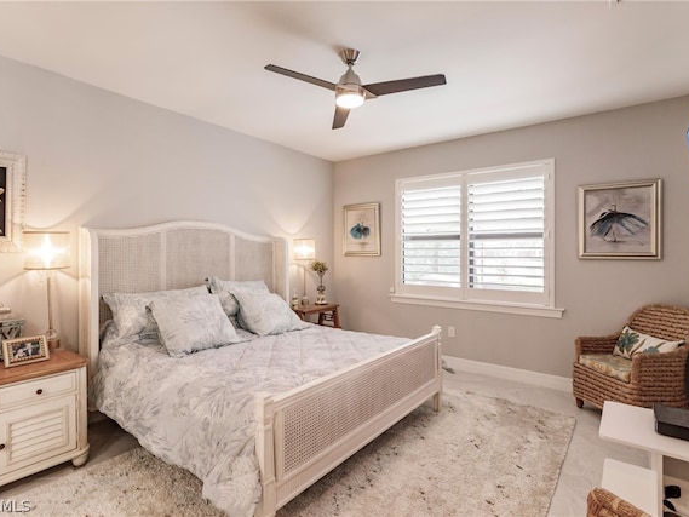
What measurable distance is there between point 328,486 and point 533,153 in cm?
363

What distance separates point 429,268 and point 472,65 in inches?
98.6

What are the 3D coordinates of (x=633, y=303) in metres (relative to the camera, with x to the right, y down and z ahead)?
(2.60, 0.40, 3.55)

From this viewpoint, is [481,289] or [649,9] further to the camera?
[481,289]

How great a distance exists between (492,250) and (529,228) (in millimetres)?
438

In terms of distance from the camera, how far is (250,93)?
3.17m

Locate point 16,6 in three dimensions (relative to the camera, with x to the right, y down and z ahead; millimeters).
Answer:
(-1806, -1386, 2050)

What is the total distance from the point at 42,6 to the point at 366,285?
13.7ft

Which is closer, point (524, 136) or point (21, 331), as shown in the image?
point (21, 331)

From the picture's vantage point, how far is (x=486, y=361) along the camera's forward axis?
4.36 m

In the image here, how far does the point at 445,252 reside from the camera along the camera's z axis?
4.65 metres

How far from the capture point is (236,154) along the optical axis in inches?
164

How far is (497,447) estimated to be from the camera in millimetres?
2732

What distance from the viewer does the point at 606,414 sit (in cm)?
203

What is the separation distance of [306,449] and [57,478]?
1.62 m

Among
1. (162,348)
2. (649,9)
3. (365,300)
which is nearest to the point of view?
(649,9)

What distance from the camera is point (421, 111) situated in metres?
3.61

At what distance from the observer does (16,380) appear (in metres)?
2.14

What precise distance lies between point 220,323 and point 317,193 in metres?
2.74

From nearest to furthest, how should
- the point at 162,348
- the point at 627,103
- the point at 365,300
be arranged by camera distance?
1. the point at 162,348
2. the point at 627,103
3. the point at 365,300

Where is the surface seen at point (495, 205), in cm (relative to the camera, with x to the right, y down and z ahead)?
(165, -58, 426)

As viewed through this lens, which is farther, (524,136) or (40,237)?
(524,136)

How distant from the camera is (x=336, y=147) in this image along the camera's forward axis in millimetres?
4776
